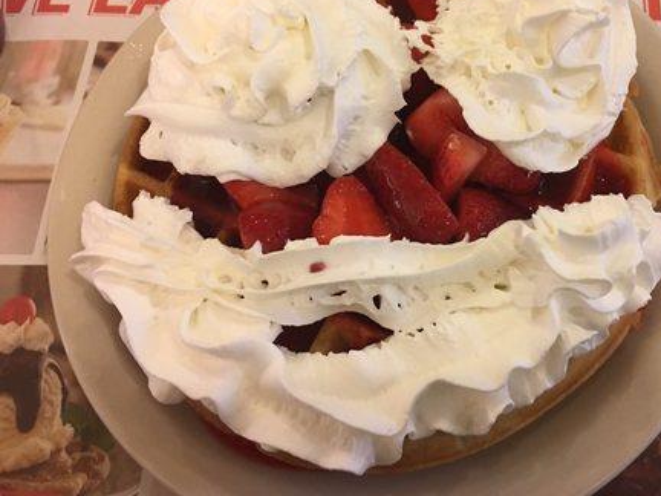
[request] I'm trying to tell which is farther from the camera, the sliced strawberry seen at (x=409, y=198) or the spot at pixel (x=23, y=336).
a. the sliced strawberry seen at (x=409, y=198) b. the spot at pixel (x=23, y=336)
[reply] b
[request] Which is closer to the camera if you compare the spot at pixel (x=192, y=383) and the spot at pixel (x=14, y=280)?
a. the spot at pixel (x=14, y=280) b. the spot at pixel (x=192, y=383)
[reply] b
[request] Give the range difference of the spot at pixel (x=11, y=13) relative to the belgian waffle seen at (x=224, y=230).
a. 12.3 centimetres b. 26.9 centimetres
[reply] a
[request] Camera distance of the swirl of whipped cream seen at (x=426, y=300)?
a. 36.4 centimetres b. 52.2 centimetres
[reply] a
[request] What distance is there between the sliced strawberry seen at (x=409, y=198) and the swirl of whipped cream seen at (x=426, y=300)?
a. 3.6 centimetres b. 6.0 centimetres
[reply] a
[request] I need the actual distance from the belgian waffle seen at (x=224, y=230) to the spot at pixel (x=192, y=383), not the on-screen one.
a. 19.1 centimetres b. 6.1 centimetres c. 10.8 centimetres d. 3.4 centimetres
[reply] b
